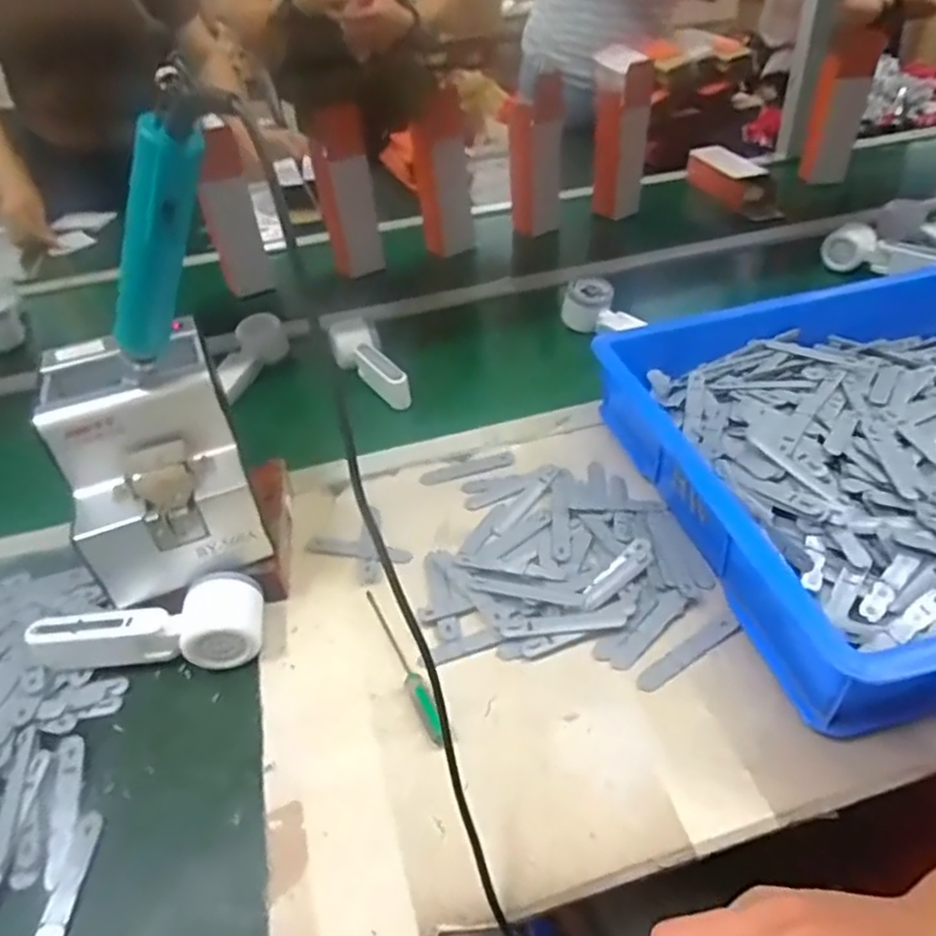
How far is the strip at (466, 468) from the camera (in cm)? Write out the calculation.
Edges: (419, 480), (514, 456)
True size across the view ≈ 9.9 cm
Size in pixels = √((514 − 419)² + (480 − 456)²) = 98 px
Focal length ≈ 670 px
Distance from the camera = focal length × true size ÷ size in pixels = 670 × 9.9 ÷ 98 = 67.7 cm
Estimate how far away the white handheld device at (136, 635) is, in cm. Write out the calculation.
Edges: (26, 629), (263, 629)
True size across the view ≈ 18.5 cm
Size in pixels = 263 − 26 = 237 px
Distance from the camera = focal length × true size ÷ size in pixels = 670 × 18.5 ÷ 237 = 52.3 cm
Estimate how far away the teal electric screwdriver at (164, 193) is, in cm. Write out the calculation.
Edges: (179, 61), (140, 363)
True size across the view ≈ 17.7 cm
Size in pixels = √((179 − 140)² + (363 − 61)²) = 305 px
Distance from the camera = focal length × true size ÷ size in pixels = 670 × 17.7 ÷ 305 = 38.9 cm
